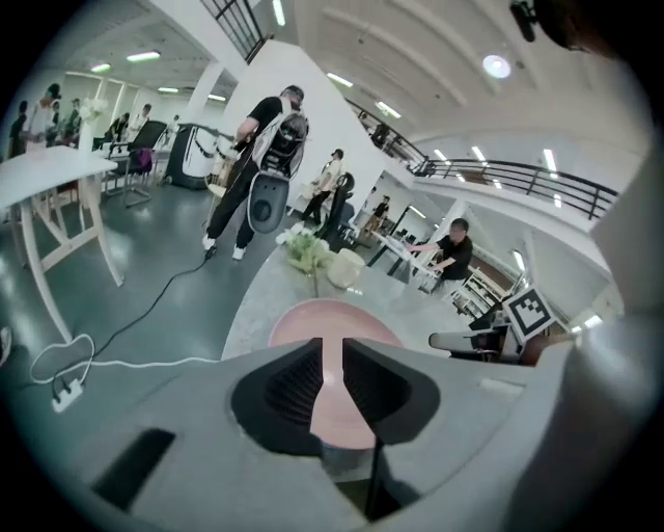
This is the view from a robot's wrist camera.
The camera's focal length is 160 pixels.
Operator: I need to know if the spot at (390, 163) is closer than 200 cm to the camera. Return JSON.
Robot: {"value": false}
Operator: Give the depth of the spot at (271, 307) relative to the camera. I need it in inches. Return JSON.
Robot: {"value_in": 11.3}
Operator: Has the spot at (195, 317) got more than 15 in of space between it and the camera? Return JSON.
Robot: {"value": true}
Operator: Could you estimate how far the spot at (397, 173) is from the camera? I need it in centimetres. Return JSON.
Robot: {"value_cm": 480.7}
